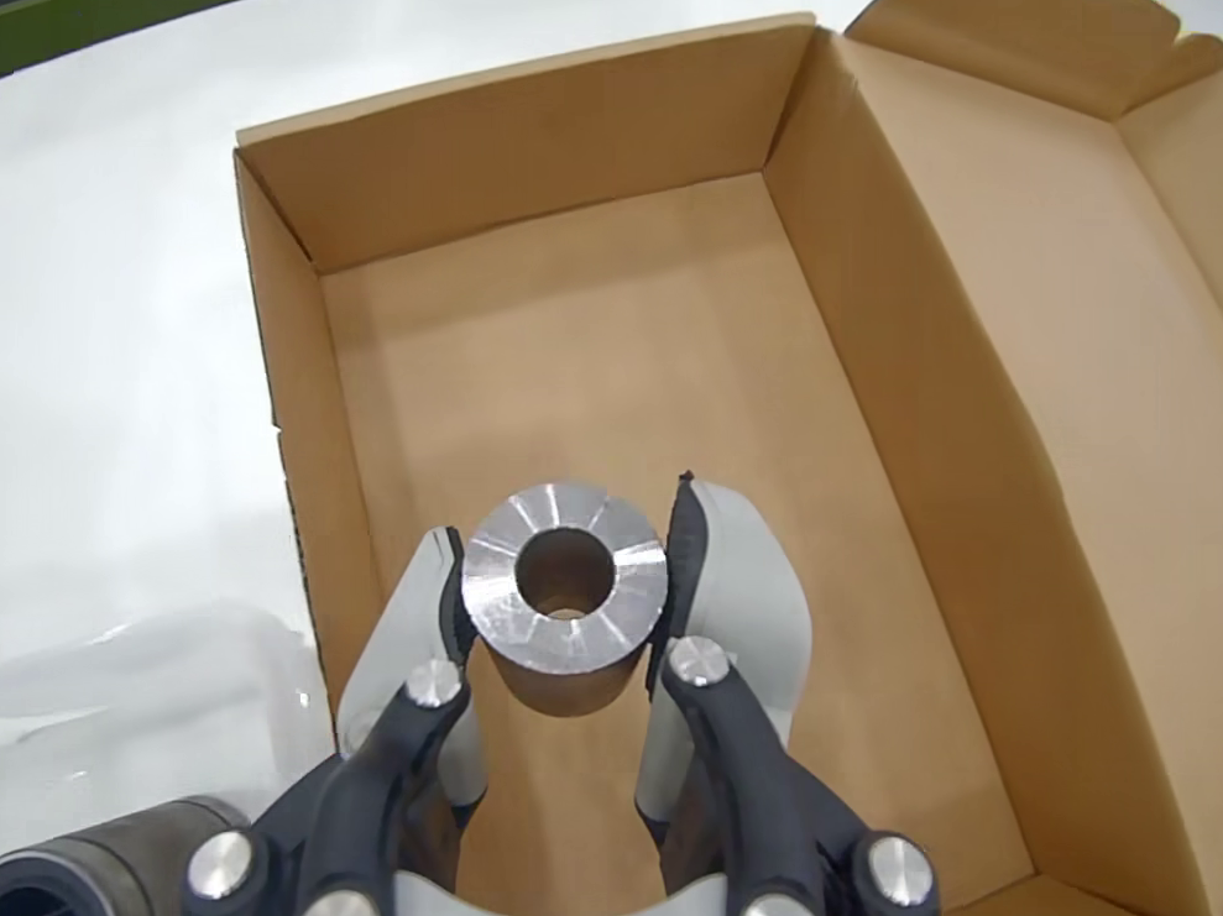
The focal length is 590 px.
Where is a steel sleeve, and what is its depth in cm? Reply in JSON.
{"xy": [506, 602], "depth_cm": 10.6}
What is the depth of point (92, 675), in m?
0.21
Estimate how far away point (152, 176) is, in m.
0.26
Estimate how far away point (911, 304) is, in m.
0.20
